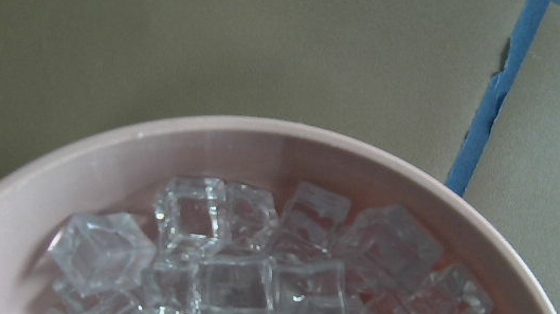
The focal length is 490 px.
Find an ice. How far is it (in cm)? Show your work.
Location: (103, 252)
Edges: (74, 214), (131, 288)
Size in pixels = sqrt((131 - 74)^2 + (288 - 214)^2) = 93 px
Actual size ≈ 3.1 cm
Distance = focal length * actual size / size in pixels = 490 * 3.1 / 93 = 16.3 cm
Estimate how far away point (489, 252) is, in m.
0.133
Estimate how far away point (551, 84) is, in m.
0.227
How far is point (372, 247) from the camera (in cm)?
16.3
